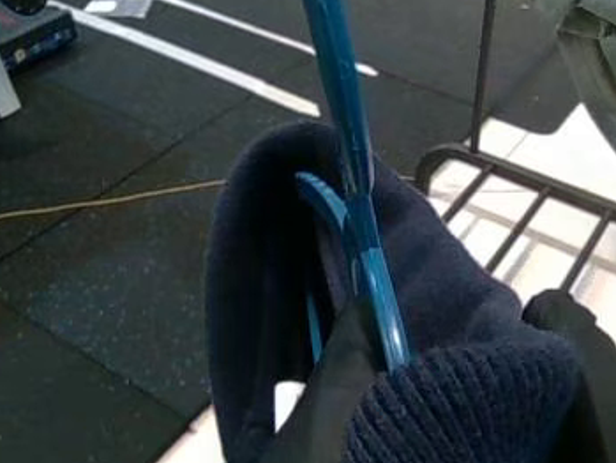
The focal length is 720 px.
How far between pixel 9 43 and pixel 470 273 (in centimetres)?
147.8

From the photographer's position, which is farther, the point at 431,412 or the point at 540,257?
the point at 540,257

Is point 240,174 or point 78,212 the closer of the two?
point 240,174

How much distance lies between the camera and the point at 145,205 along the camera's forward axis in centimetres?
118.0

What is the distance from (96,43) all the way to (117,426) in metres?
0.941

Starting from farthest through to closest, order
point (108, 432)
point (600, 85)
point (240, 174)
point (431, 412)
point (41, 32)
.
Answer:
point (41, 32), point (108, 432), point (600, 85), point (240, 174), point (431, 412)

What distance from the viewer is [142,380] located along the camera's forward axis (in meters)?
0.938

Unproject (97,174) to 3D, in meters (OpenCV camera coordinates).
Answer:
(-0.345, -0.094, 1.240)

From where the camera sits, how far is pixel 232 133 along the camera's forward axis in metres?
1.327

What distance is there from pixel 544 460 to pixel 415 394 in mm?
15

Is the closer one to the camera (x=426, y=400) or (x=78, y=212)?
(x=426, y=400)

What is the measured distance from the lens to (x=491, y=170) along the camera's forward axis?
112.9 cm

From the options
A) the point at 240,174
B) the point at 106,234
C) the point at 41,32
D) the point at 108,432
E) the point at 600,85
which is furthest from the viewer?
the point at 41,32

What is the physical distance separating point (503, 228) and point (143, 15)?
38.28 inches

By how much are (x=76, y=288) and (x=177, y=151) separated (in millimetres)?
336

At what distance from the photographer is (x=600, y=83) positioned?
1.861 feet

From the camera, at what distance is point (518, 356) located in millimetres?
62

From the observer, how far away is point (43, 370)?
95.4 centimetres

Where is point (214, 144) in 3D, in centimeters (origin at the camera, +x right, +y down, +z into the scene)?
(-16.3, -15.5, 130.4)

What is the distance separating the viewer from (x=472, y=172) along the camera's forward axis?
50.15 inches

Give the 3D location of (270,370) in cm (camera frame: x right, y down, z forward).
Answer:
(-0.8, 3.1, 15.8)

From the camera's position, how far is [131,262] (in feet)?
3.571

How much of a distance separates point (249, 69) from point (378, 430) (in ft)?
4.839
